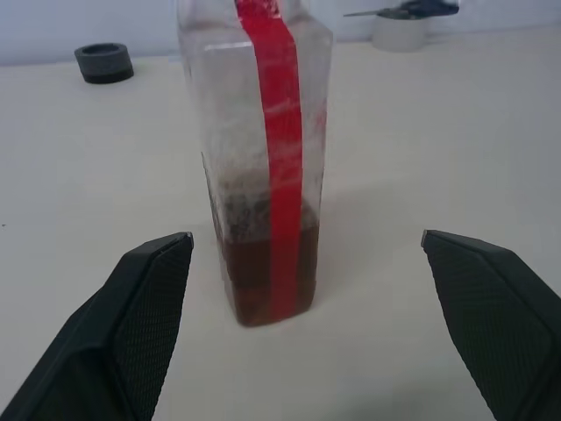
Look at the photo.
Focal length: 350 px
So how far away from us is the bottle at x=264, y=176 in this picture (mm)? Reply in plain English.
About 124 mm from the camera.
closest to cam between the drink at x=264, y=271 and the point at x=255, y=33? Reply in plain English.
The point at x=255, y=33 sits closer.
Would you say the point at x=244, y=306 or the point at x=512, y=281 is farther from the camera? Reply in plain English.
Probably the point at x=244, y=306.
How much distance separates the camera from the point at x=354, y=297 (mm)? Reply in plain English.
Approximately 181 mm.
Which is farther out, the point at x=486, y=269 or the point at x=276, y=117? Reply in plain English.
The point at x=276, y=117, by depth.
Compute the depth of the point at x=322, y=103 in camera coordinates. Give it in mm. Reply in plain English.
Estimated at 117 mm.
